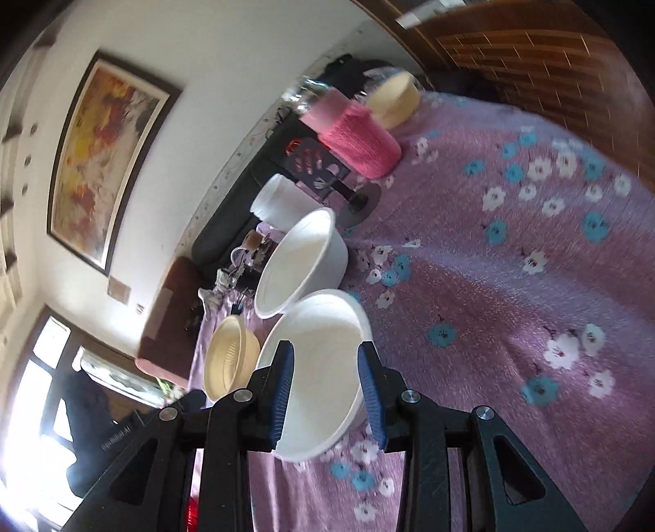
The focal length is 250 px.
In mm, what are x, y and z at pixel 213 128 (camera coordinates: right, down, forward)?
(-732, -1025, 1321)

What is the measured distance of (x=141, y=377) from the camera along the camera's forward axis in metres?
2.580

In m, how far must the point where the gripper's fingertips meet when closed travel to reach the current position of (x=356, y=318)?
0.059

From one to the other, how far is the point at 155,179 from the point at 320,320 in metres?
1.907

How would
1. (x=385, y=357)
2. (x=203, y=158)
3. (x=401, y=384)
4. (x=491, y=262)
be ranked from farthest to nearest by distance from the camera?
1. (x=203, y=158)
2. (x=385, y=357)
3. (x=491, y=262)
4. (x=401, y=384)

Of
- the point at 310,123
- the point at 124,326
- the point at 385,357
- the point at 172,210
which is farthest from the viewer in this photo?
the point at 124,326

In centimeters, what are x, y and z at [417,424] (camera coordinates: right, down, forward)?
(2.9, 4.3, 6.4)

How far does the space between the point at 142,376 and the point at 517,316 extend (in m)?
3.805

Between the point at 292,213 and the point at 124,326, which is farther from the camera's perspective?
the point at 124,326

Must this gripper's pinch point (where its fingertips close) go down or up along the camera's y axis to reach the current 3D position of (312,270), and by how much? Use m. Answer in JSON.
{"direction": "up", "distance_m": 0.048}

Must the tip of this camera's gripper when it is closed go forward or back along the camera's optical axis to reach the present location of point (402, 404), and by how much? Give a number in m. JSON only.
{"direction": "back", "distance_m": 0.056}

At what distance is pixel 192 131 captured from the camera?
1300mm

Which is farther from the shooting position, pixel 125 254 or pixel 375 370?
pixel 125 254

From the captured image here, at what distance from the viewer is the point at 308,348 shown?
0.259 meters

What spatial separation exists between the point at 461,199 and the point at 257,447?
0.837 feet

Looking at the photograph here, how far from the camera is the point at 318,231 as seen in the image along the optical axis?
1.079 ft

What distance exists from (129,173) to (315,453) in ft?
6.919

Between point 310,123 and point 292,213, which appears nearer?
point 310,123

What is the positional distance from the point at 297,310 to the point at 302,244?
0.129 m

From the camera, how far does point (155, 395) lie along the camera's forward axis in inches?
101.58

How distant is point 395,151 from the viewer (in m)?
0.321

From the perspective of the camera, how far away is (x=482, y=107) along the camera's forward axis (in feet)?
0.743

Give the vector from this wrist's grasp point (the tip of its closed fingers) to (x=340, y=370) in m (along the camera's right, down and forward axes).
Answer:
(0.016, 0.050, 0.109)

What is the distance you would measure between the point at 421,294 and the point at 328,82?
1420 mm

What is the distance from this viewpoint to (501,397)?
4.65 inches

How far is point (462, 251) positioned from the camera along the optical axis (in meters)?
0.193

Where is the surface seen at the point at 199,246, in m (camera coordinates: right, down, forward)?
(-0.914, -0.263, 1.684)
